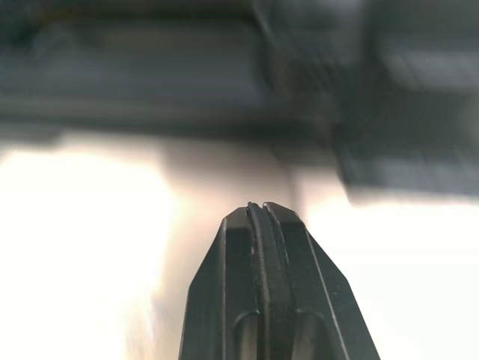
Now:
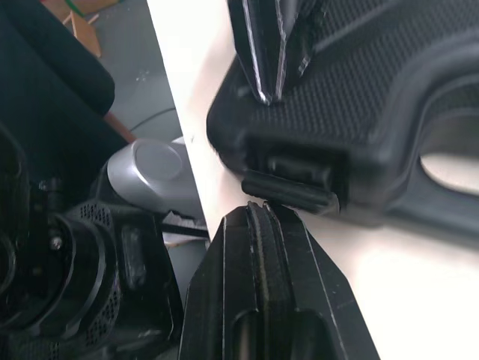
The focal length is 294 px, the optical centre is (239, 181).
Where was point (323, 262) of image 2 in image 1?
on the gripper
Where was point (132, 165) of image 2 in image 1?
out of view
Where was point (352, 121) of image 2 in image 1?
out of view
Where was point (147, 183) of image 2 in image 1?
out of view
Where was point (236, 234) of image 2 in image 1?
on the gripper
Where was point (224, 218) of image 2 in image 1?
on the gripper
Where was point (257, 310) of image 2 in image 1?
on the gripper
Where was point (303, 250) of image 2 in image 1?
on the gripper
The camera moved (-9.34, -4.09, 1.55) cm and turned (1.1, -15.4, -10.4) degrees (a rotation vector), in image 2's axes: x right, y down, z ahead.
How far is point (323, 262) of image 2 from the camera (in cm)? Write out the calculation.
Same point in image 1: it moves with the camera, so can't triangulate
Depth by eye ≈ 6.6 cm
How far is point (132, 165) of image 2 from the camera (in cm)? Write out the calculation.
Same point in image 1: out of view, so can't triangulate
Depth by eye ≈ 32.3 cm
